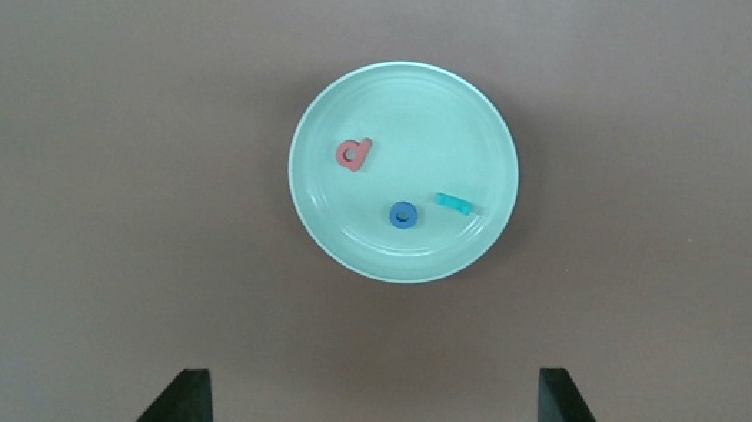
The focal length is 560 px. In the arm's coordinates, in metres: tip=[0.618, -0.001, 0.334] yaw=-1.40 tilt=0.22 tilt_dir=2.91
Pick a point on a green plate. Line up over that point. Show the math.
Green plate: pixel (422, 116)
Going straight down, the gripper lands at: (433, 130)
Gap right in the picture ≈ -0.009 m
Gap up in the picture ≈ 0.012 m
Picture right, in the arm's axes = (cos(yaw), sin(yaw)) = (cos(-1.40), sin(-1.40)) = (0.170, -0.985)
Picture up, in the arm's axes = (-sin(yaw), cos(yaw)) = (0.985, 0.170)
Move = gap right * picture right + gap up * picture up = -0.009 * (0.170, -0.985) + 0.012 * (0.985, 0.170) = (0.010, 0.011) m
New position = tip + move = (0.618, -0.001) + (0.010, 0.011) = (0.628, 0.010) m
Length of the move = sqrt(0.010^2 + 0.011^2) = 0.015 m
Lined up to begin with (within 0.02 m)? 0.015 < 0.02, so yes
